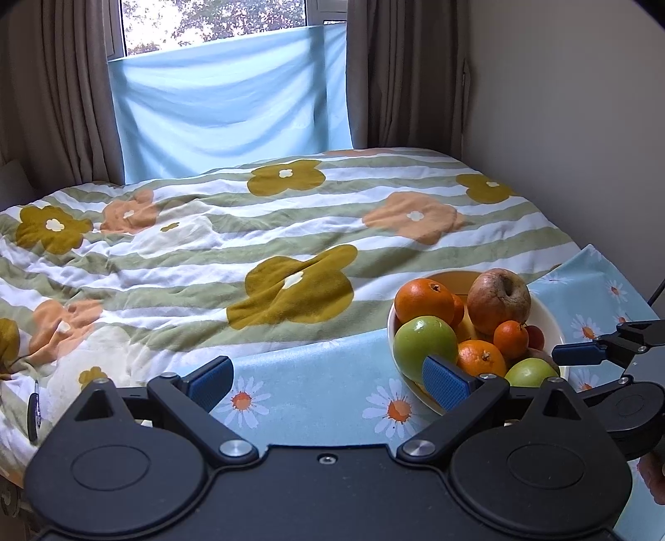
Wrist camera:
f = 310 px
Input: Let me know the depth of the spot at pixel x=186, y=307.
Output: 61.8 centimeters
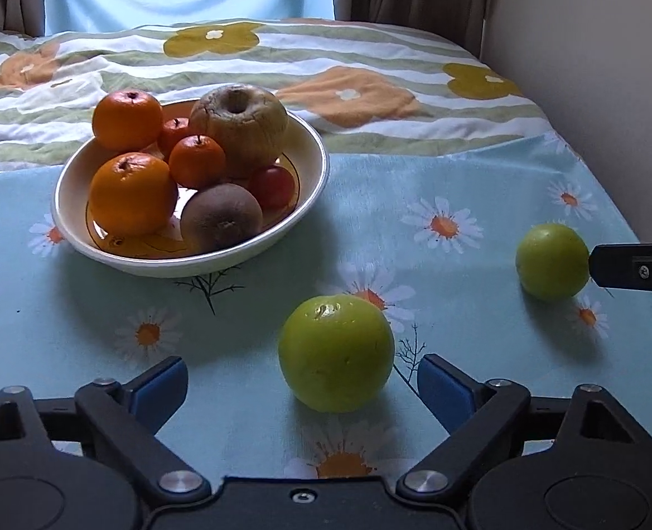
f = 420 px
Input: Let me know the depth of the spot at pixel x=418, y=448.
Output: 19.0 centimeters
